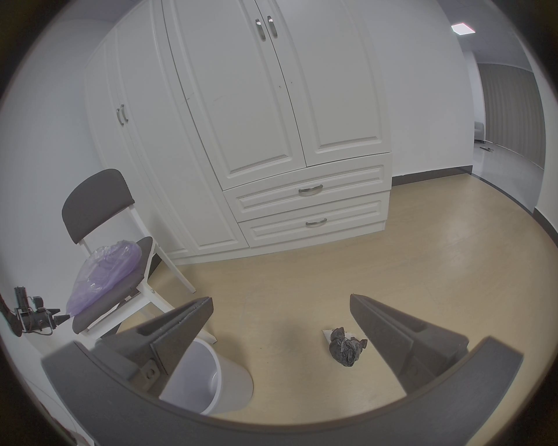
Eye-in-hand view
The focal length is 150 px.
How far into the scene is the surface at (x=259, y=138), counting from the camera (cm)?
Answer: 55.0 centimetres.
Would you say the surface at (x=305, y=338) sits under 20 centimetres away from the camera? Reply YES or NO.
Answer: NO.
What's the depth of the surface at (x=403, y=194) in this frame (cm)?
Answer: 101.1 centimetres.
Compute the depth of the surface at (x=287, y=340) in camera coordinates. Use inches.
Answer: 18.4 inches.
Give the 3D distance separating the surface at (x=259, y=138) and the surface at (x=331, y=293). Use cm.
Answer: 70.2 centimetres.
